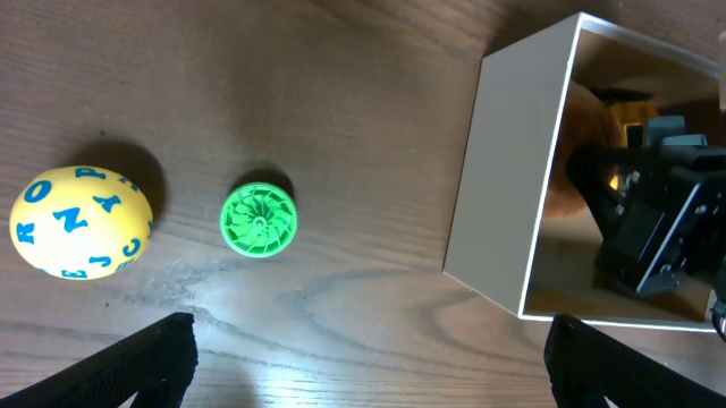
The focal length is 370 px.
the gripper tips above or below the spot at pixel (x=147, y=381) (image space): above
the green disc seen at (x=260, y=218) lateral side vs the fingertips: left
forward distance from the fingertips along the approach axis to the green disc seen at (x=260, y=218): 14.8 cm
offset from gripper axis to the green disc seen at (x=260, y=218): 7.1 cm to the left, 4.5 cm down
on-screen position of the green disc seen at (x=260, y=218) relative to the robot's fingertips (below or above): above
